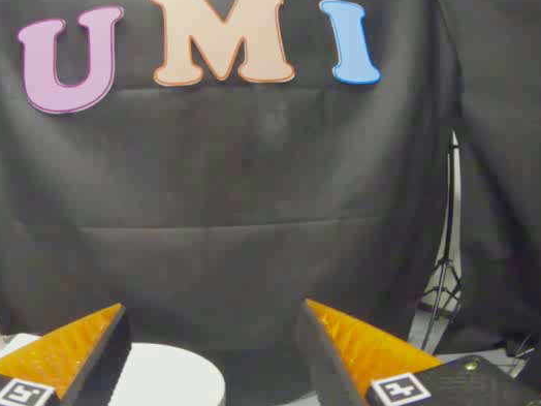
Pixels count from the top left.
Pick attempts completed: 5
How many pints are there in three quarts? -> Six pints.
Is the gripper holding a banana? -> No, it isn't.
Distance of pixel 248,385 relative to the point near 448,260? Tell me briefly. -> Around 81.2 cm.
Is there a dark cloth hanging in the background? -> Yes, there is.
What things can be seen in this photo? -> Colourful letters, a dark cloth backdrop, orange gripper fingers with black-and-white markers, and a round white object.
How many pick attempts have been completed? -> 5 pick attempts have been completed.
